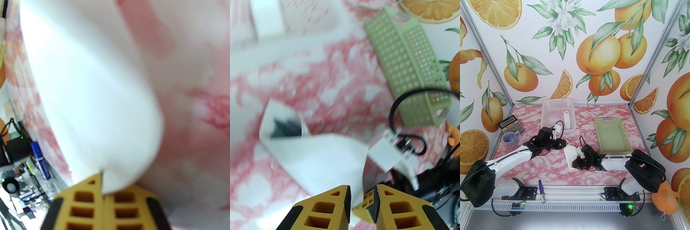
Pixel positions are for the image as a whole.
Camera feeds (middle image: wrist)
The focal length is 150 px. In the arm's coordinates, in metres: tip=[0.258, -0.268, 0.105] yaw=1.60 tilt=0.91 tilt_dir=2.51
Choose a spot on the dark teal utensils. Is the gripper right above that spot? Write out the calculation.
Dark teal utensils: pixel (280, 131)
Spot straight below the gripper: (298, 164)
Offset right in the picture ≈ -0.025 m
Offset up in the picture ≈ 0.042 m
Picture right, in the arm's axes = (cos(yaw), sin(yaw)) = (cos(1.60), sin(1.60)) = (-0.029, 1.000)
Picture up, in the arm's axes = (-sin(yaw), cos(yaw)) = (-1.000, -0.029)
Move = offset right * picture right + offset up * picture up = -0.025 * (-0.029, 1.000) + 0.042 * (-1.000, -0.029) = (-0.041, -0.026) m
Goal = tip + move = (0.258, -0.268) + (-0.041, -0.026) = (0.217, -0.294) m
Distance to move = sqrt((-0.041)^2 + (-0.026)^2) = 0.049 m
Lined up (within 0.02 m)? 0.049 >= 0.02, so no
